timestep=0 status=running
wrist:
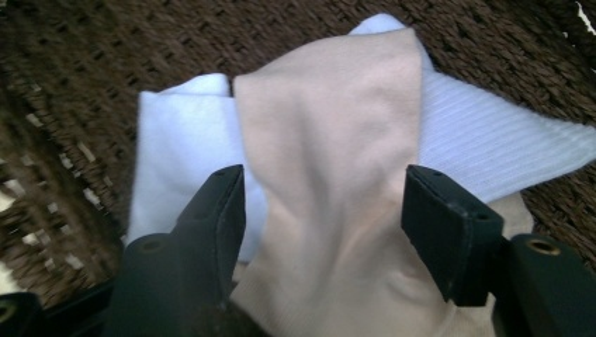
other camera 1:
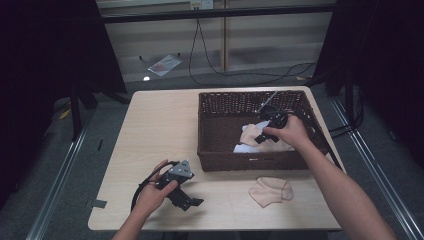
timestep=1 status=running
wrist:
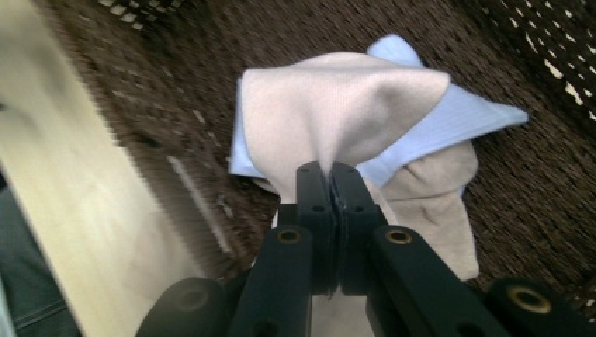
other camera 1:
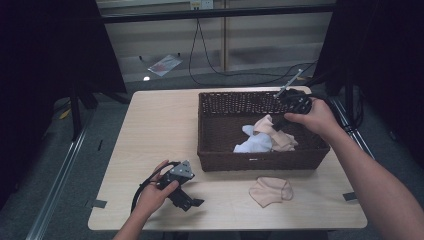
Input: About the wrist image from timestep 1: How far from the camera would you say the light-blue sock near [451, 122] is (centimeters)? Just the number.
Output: 20.1
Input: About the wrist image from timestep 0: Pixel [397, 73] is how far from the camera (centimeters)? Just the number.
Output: 12.2
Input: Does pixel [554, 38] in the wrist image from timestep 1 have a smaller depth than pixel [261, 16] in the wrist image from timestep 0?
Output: no
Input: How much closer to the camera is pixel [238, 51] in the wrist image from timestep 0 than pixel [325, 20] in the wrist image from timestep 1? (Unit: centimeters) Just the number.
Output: 9.4
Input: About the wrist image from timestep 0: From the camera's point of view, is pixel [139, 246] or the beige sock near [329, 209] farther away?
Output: beige sock near [329, 209]
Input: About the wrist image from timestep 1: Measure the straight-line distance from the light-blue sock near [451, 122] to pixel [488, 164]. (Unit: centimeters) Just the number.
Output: 5.8
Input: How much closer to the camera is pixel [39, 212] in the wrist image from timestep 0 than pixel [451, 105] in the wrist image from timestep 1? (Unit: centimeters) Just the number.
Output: 8.9
